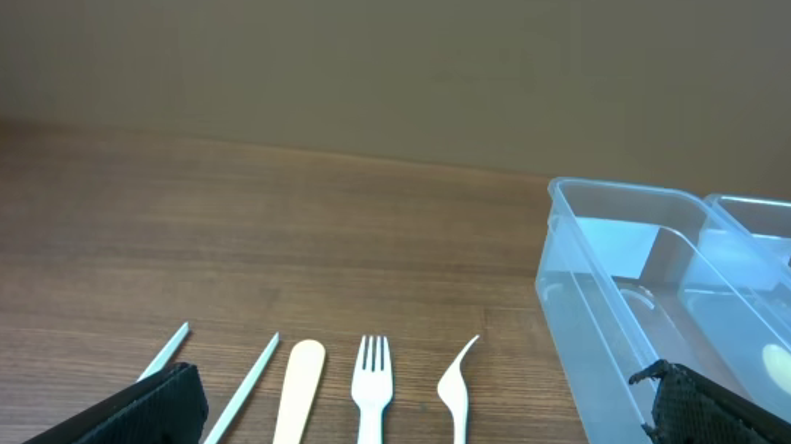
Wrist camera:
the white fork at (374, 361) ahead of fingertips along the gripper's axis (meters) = 0.17
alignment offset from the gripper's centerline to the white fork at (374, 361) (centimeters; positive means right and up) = [-4, -16]
